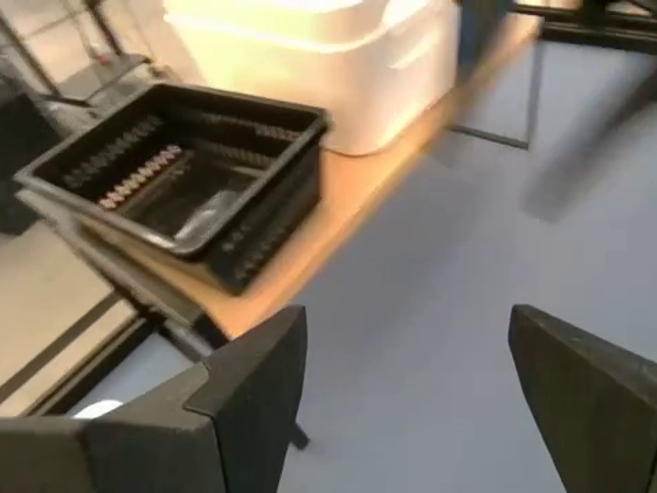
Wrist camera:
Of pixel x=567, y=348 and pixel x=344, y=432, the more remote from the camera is pixel x=344, y=432.
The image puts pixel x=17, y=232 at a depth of 2176 millimeters.
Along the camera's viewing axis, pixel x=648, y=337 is 324 millimeters out.
